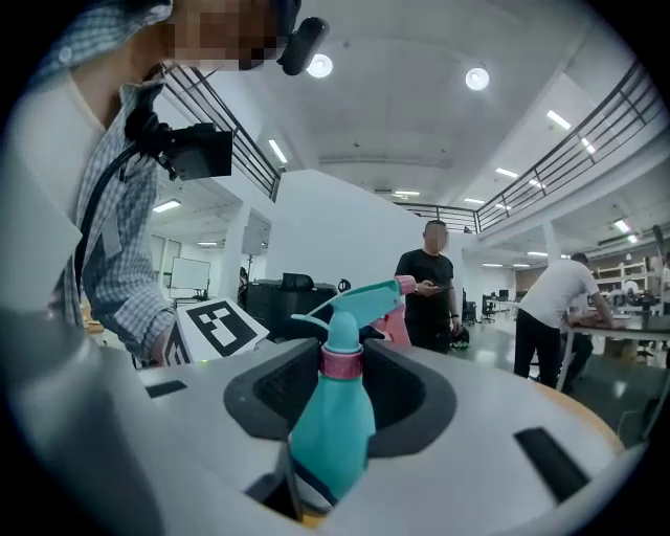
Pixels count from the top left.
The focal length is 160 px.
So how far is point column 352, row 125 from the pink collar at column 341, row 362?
494.7 cm

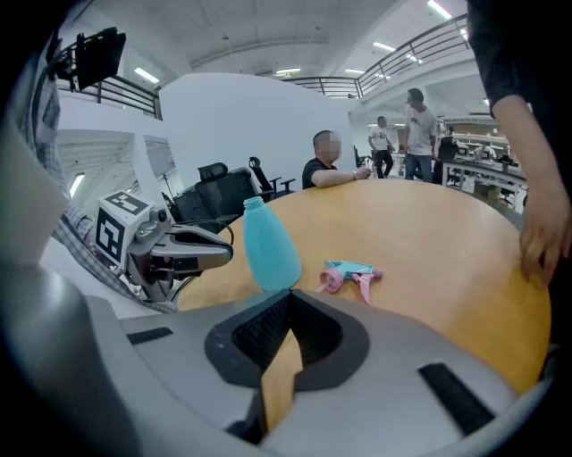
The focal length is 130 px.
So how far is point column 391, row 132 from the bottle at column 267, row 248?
782.3 cm

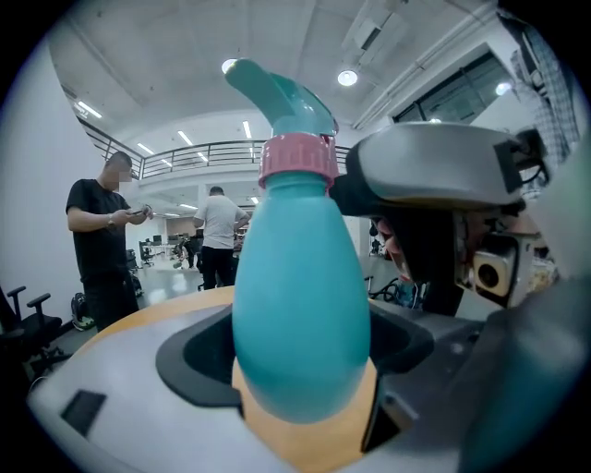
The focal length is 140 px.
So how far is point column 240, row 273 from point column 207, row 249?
162.1 cm

